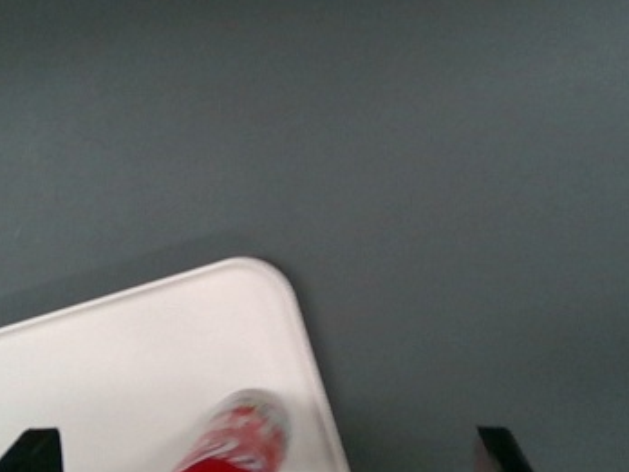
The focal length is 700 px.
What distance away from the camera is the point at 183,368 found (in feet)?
1.458

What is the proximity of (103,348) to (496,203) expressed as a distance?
262 millimetres

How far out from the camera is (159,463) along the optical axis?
0.451 meters

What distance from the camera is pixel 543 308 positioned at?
0.426m

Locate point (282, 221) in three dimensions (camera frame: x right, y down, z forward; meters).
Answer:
(-0.020, -0.009, 0.433)

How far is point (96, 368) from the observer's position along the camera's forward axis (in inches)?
17.66

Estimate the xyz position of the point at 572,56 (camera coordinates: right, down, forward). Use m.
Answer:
(0.153, -0.107, 0.412)

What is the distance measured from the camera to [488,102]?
1.370ft

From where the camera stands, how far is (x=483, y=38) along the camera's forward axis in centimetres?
41.4

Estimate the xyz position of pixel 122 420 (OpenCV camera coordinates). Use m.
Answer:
(-0.124, 0.118, 0.450)

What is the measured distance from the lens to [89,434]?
45.3cm

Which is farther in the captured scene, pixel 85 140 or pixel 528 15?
pixel 85 140

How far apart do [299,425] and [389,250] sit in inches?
4.88

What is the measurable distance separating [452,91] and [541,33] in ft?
0.204

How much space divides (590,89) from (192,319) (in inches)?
11.03

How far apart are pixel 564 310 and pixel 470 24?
18.2 centimetres

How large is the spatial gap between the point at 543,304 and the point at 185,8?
0.937 ft

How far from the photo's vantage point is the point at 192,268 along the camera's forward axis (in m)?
0.440

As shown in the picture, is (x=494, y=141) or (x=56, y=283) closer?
(x=494, y=141)

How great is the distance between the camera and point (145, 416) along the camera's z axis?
449mm
